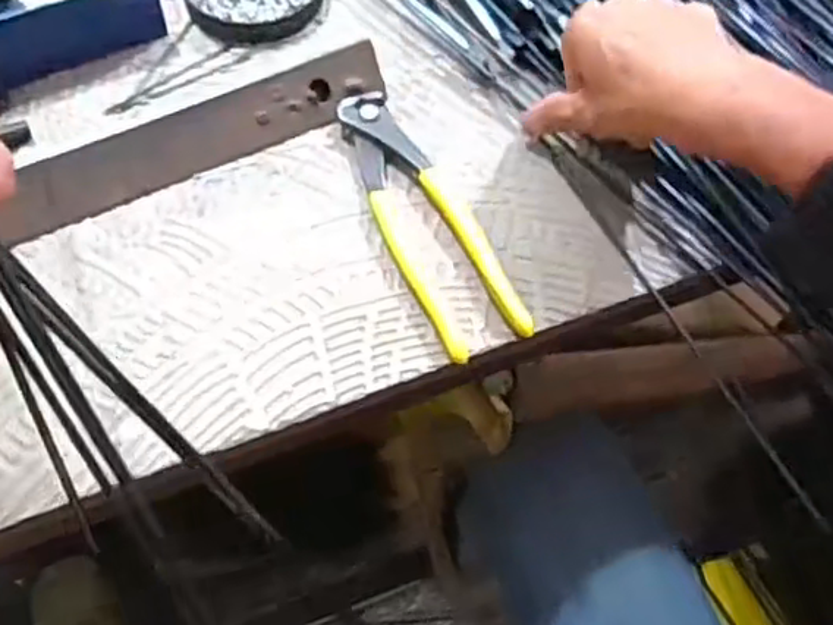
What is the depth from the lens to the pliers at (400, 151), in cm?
47.1
